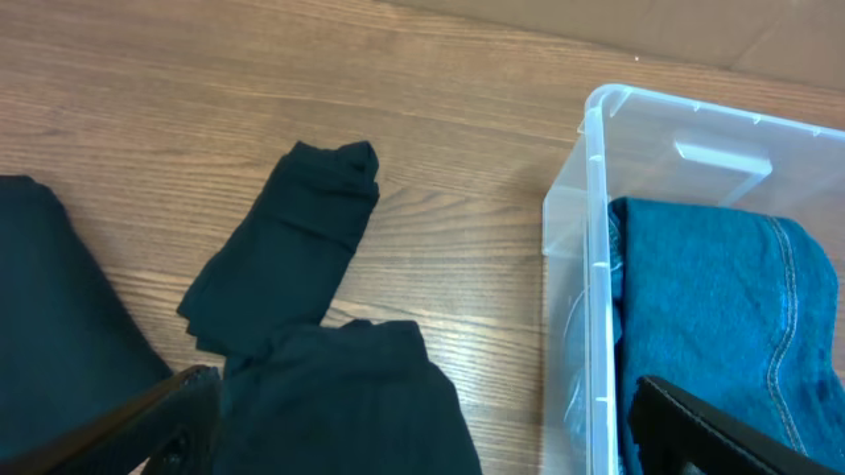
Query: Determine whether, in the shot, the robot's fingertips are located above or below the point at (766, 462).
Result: above
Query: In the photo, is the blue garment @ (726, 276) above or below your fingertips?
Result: above
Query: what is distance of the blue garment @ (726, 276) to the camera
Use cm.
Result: 34.9 cm
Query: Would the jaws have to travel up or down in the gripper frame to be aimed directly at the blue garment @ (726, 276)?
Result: down
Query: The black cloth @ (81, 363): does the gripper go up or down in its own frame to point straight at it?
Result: down
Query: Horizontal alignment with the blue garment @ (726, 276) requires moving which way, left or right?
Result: right
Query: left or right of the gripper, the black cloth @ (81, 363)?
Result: left
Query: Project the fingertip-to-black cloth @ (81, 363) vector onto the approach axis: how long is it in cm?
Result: 14.5 cm
